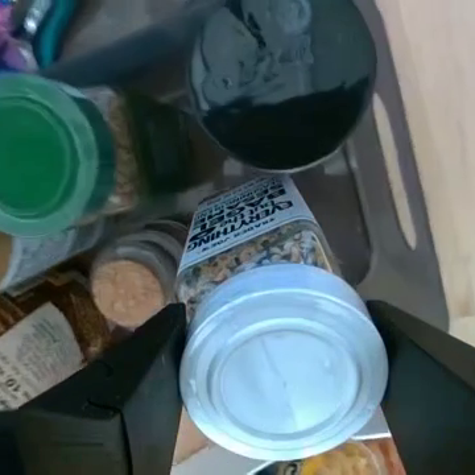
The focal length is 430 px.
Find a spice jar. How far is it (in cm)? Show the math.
Location: (66, 152)
Edge pixels: (70, 87), (70, 226)
Size in pixels = 226 − 87 = 139 px
Actual size ≈ 3.8 cm
Distance = focal length × actual size ÷ size in pixels = 430 × 3.8 ÷ 139 = 11.8 cm
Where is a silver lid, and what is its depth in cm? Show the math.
Location: (284, 371)
Edge pixels: (182, 362), (385, 362)
Size in pixels = 385 − 182 = 203 px
Actual size ≈ 4.0 cm
Distance = focal length × actual size ÷ size in pixels = 430 × 4.0 ÷ 203 = 8.5 cm
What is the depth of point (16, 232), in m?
0.118
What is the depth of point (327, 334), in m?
0.080
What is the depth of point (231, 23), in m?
0.095
